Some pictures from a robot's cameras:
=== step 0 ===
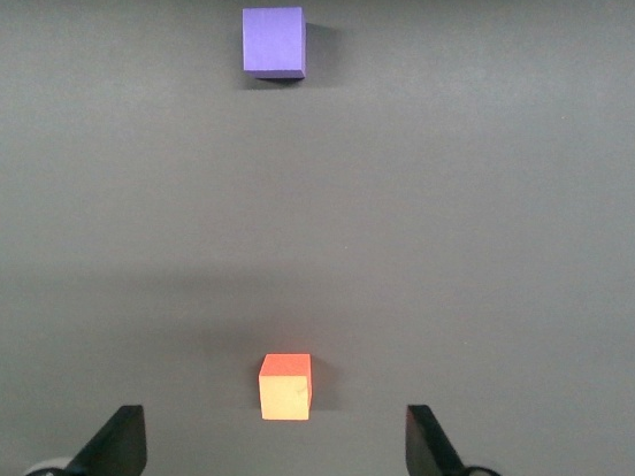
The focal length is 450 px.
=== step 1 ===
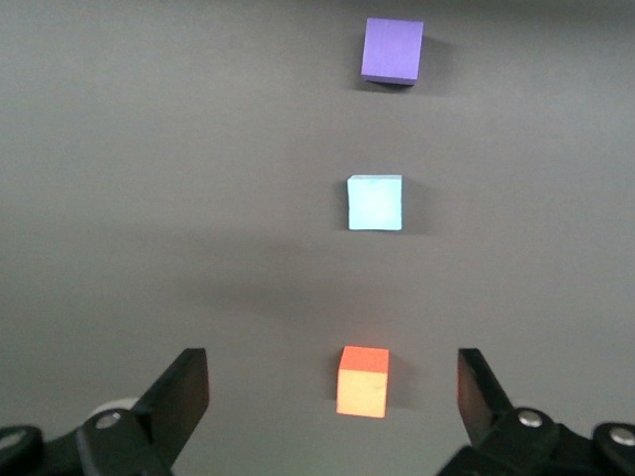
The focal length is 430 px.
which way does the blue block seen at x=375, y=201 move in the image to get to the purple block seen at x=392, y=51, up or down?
up

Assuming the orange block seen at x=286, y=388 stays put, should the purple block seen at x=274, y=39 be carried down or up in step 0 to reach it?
down

